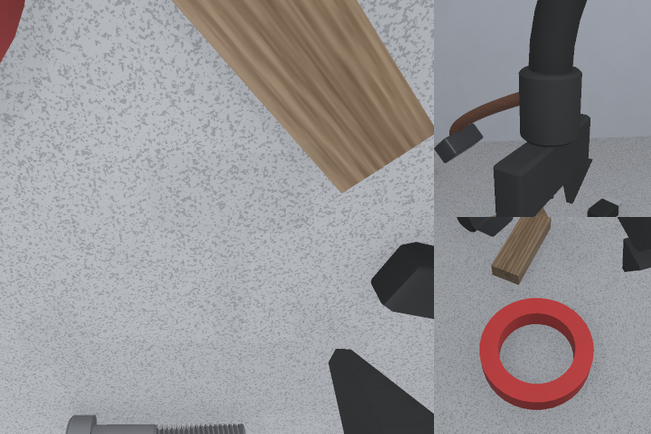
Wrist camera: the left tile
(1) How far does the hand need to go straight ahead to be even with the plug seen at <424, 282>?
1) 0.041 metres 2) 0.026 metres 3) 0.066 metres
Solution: 1) 0.041 metres
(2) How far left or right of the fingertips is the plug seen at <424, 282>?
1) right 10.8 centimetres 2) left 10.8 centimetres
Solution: 1) right 10.8 centimetres
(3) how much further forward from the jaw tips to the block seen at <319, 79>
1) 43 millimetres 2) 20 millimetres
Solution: 1) 43 millimetres
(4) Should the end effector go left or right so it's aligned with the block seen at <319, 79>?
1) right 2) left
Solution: 1) right
